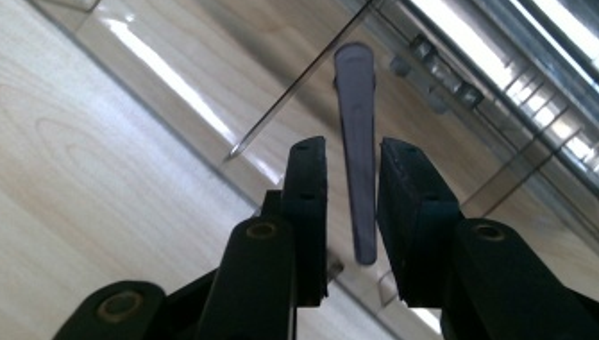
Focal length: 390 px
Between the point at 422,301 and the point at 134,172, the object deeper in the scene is the point at 134,172.
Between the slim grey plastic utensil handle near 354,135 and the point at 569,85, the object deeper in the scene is the point at 569,85.
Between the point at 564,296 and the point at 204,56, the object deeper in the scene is the point at 204,56.
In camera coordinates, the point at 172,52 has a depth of twenty-one centimetres.
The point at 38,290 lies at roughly twenty-four centimetres from the camera.
